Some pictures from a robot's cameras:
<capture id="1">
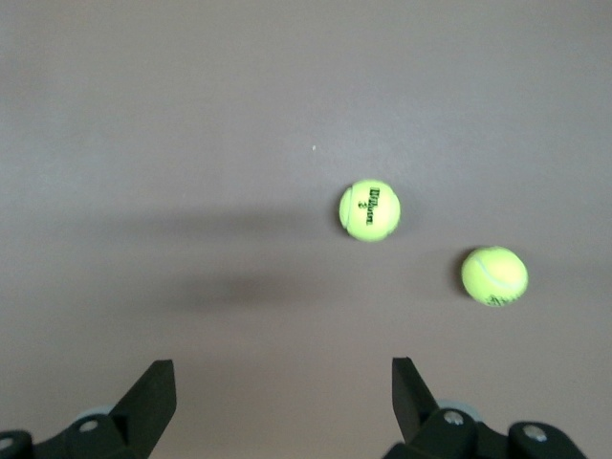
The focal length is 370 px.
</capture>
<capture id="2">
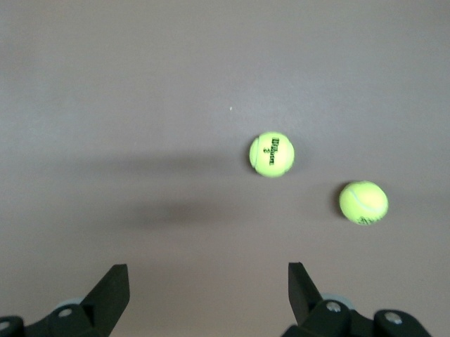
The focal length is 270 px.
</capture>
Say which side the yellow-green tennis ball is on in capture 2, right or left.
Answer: right
